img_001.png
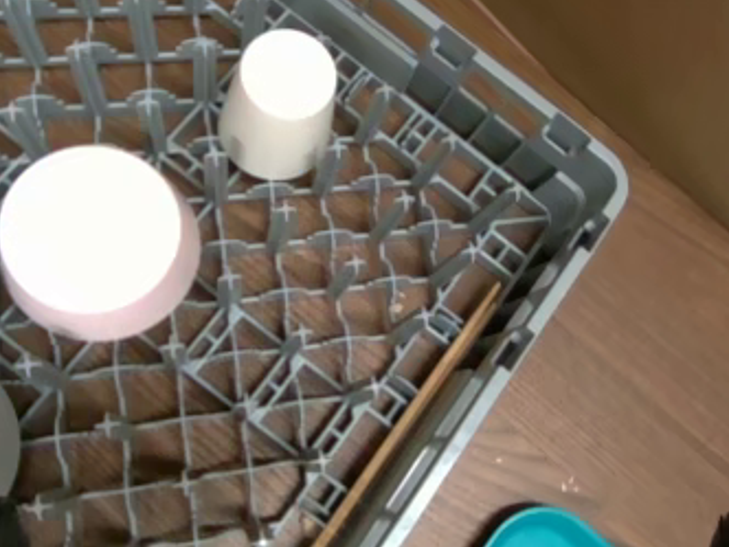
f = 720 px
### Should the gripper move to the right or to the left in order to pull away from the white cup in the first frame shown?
right

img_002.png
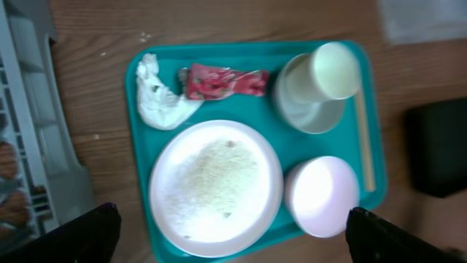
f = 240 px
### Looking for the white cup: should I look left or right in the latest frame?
right

